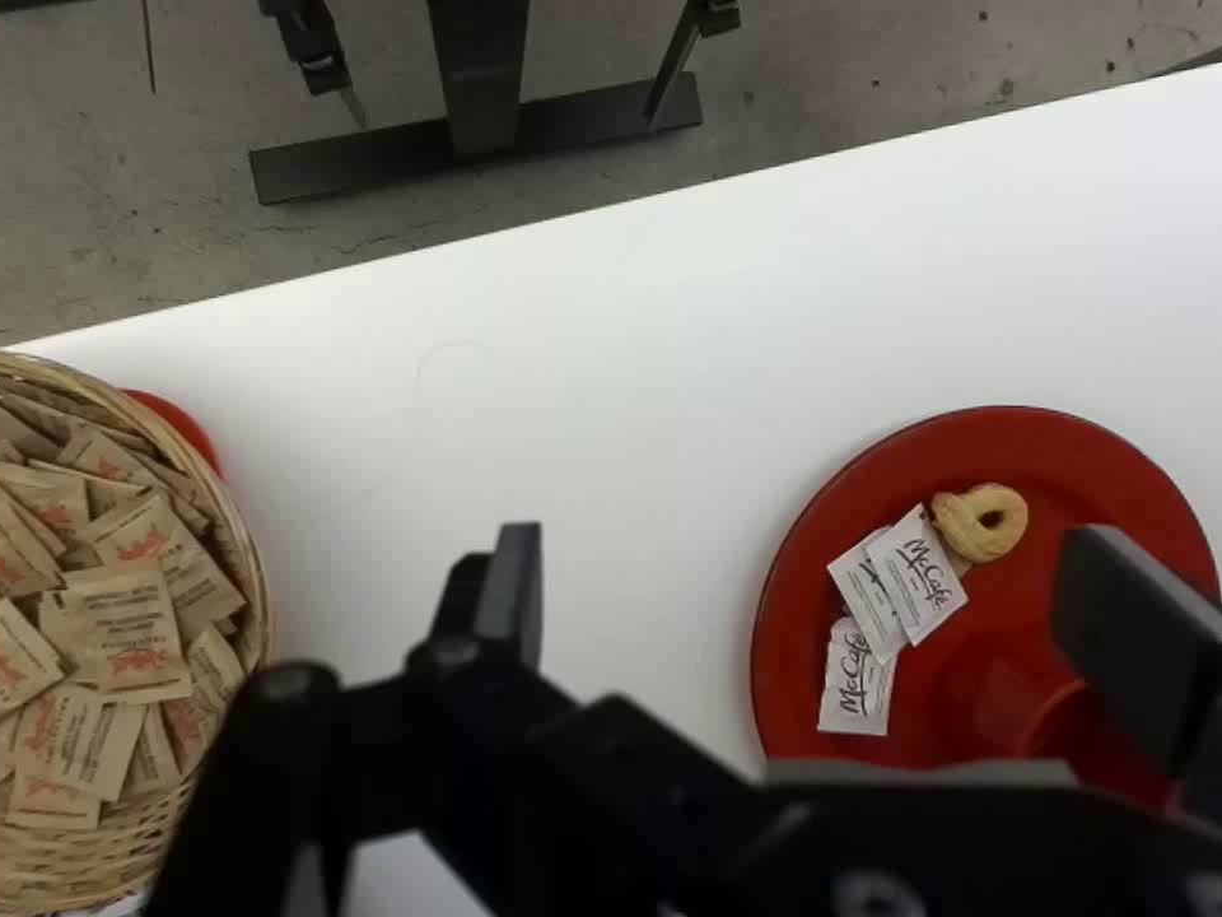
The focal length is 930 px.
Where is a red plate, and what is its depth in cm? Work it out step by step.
Pixel: (1082, 475)
Endpoints: (753, 709), (1145, 457)
Size in pixels = √((1145 - 753)² + (709 - 457)²) = 466 px
Actual size ≈ 24.6 cm
Depth = focal length · actual size / size in pixels = 930 · 24.6 / 466 = 49.1 cm
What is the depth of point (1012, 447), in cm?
48.4
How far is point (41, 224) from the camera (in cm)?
118.6
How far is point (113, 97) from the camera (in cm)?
118.6
